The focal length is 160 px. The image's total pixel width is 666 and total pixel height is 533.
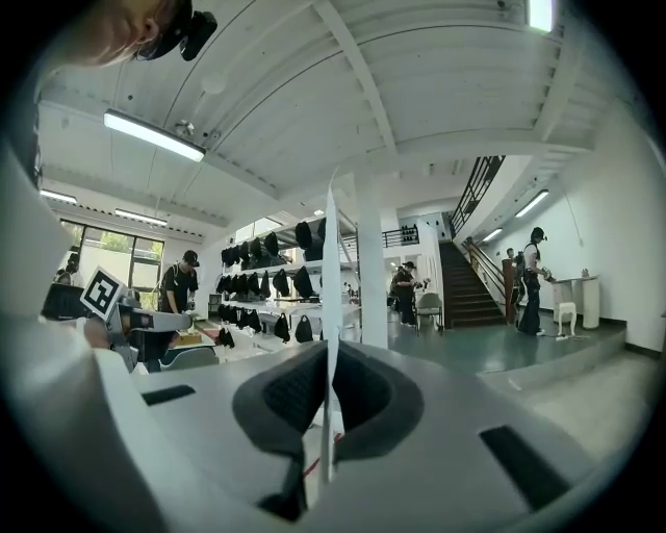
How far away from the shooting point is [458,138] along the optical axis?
1.186 meters

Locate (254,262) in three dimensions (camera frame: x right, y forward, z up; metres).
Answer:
(-1.058, 2.004, 0.010)

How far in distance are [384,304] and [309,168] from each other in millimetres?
2011

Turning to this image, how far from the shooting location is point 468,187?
11.020 ft

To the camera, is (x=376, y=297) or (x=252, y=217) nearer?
(x=376, y=297)

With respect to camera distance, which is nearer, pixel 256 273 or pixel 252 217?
pixel 256 273

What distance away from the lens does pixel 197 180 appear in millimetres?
1893

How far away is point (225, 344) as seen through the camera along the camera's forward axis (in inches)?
73.34

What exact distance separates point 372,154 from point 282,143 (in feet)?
3.598

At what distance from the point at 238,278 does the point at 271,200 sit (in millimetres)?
1387

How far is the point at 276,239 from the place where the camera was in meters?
1.562

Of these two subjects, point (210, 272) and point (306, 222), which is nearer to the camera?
point (306, 222)

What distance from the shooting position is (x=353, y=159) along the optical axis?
1797 mm

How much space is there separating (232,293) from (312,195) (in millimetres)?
1816

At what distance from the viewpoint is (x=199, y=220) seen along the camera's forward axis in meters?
2.845

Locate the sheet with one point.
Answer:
(330, 271)

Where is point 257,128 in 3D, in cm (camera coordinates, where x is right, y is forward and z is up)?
(-80.5, 128.4, 145.4)

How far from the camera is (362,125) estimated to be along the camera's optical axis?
4.409ft
